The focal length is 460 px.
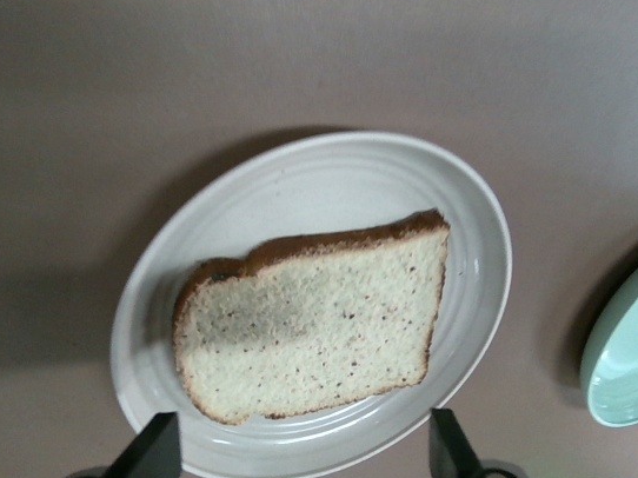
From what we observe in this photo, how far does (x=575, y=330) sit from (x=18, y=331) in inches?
13.95

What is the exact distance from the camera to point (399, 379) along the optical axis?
261 millimetres

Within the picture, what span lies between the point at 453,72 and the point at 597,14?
8.5cm

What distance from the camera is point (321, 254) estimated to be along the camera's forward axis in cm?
20.9

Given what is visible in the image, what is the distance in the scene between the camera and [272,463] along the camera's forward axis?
254 millimetres

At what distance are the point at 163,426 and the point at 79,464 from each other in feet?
0.43

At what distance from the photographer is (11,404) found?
0.20 m

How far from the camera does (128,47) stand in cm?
16.2

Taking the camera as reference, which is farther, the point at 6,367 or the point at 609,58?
the point at 609,58

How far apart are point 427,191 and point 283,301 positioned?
0.09 m

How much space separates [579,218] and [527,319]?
7.8cm

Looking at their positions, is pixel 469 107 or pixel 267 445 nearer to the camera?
pixel 469 107

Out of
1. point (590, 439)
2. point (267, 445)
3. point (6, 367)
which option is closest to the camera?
point (6, 367)

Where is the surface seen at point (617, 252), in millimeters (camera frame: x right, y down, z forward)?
(212, 10, 314)

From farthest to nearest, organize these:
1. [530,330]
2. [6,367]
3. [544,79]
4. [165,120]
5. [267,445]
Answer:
[530,330] → [267,445] → [544,79] → [6,367] → [165,120]

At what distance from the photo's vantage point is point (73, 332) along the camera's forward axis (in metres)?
0.20

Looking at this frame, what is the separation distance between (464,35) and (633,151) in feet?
0.50

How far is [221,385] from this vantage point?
0.724ft

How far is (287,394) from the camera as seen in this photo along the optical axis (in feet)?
0.79

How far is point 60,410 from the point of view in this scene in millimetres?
215

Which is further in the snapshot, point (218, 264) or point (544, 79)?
point (544, 79)

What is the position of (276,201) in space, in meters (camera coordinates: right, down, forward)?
(-0.019, -0.016, 0.201)

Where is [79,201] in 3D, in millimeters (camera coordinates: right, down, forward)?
(-92, -14, 178)
